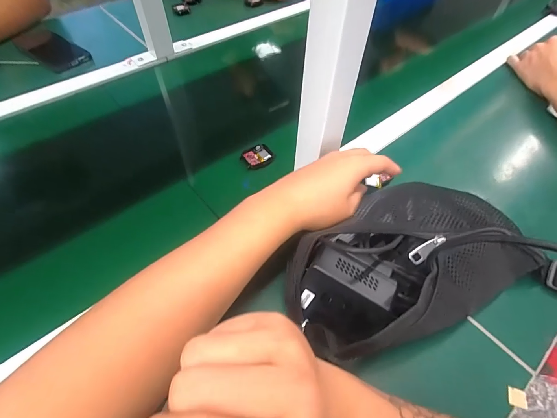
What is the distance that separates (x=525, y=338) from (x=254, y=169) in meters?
0.38

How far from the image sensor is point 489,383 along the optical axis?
0.29m

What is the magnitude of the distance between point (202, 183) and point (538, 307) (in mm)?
427

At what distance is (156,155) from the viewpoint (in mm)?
1283

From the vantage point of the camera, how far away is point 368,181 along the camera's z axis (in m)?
0.41

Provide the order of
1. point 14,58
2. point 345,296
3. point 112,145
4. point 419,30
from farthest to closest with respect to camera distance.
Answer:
1. point 419,30
2. point 112,145
3. point 14,58
4. point 345,296

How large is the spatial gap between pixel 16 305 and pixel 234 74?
3.268 ft

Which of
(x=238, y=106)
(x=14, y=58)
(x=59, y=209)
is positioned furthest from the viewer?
(x=238, y=106)

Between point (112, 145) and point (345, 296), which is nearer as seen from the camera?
point (345, 296)

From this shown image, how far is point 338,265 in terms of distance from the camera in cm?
27.0

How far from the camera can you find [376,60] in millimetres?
1978

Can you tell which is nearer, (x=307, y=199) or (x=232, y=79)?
(x=307, y=199)

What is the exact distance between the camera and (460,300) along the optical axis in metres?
0.29

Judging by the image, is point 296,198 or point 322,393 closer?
point 322,393

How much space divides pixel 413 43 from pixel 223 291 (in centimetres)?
214.5

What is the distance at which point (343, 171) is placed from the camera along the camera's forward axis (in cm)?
29.3

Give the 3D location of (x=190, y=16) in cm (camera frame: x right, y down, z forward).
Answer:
(-21.9, -47.7, 76.1)

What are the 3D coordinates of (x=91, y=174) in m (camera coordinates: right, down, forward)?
(-0.627, -0.115, 1.031)

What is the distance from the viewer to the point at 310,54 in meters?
0.29

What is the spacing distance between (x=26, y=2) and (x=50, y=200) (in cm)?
51.6

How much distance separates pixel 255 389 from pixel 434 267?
0.655ft

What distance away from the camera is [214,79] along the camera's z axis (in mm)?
1130

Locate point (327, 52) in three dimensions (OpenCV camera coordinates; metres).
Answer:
(0.043, -0.139, 0.273)
